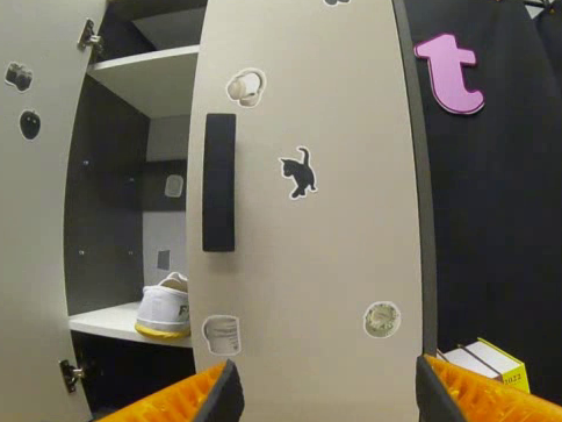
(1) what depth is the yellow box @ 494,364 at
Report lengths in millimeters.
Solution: 422
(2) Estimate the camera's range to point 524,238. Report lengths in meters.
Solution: 0.783
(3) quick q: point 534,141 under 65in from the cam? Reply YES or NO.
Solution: YES.
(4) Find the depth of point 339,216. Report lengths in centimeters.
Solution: 42.2
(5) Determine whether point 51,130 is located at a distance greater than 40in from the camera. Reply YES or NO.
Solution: NO.
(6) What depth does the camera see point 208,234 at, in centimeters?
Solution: 41.1
